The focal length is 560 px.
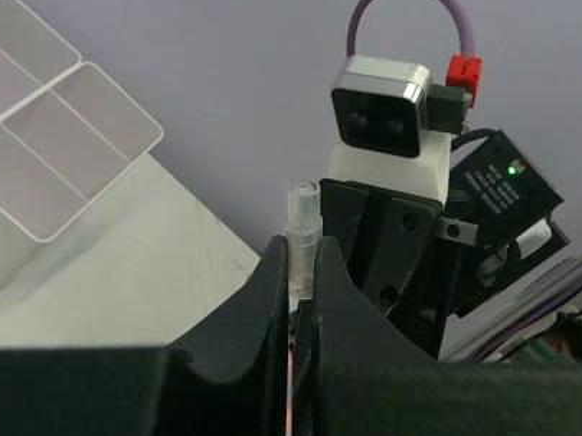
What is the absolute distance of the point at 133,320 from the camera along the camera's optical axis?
548 mm

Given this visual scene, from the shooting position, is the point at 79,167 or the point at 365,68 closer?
the point at 365,68

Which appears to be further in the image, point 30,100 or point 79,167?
point 79,167

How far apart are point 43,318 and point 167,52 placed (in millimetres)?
401

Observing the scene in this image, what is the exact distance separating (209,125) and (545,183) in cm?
54.6

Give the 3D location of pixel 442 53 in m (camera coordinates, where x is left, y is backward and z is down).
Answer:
(-0.188, -0.672, -0.203)

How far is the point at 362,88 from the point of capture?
24.4 cm

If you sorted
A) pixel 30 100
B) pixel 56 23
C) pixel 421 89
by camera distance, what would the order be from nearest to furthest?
pixel 421 89
pixel 30 100
pixel 56 23

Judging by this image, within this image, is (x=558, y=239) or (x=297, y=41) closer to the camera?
(x=558, y=239)

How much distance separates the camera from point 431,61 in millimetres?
678

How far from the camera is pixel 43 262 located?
51.8cm

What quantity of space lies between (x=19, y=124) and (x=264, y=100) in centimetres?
33.4

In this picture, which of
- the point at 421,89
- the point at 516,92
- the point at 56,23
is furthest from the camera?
the point at 56,23

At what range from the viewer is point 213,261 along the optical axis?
69.9cm

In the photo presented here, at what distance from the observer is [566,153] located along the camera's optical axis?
69.6 cm

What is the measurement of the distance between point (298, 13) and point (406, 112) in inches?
19.65

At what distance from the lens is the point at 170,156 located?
0.800 m

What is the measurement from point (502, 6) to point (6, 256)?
1.916ft

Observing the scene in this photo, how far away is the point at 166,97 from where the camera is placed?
0.768m

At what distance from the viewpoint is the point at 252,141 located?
2.524 ft

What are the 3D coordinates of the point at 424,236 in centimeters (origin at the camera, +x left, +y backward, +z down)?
(-5.7, -23.9, 0.8)

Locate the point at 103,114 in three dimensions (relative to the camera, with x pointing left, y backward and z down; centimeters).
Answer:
(17.6, -53.7, -9.8)

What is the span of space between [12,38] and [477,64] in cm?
43.7
